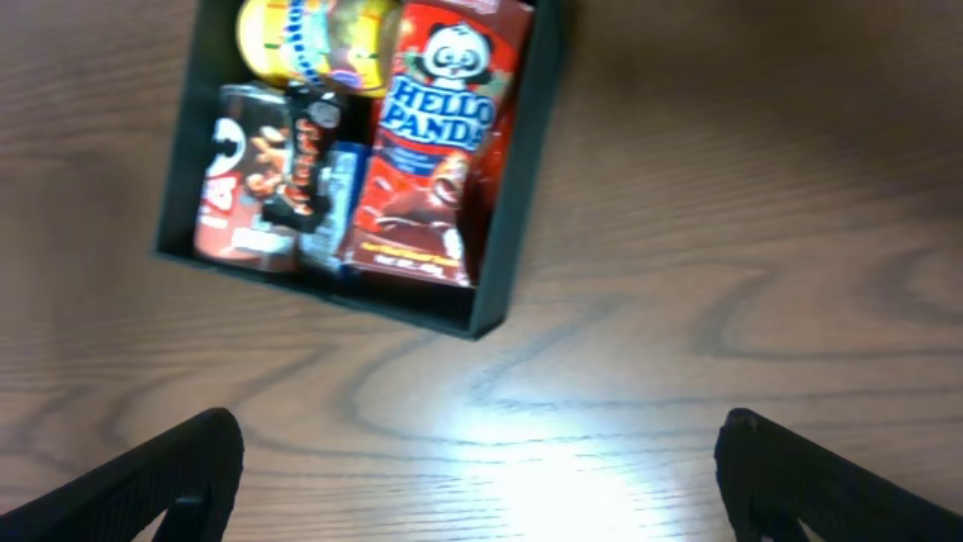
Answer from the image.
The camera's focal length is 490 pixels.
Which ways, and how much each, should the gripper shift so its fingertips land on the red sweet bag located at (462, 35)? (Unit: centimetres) 0.8 left, 7.6 up, 17.4 forward
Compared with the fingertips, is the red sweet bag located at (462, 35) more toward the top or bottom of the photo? top
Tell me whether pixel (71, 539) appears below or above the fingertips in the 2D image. below
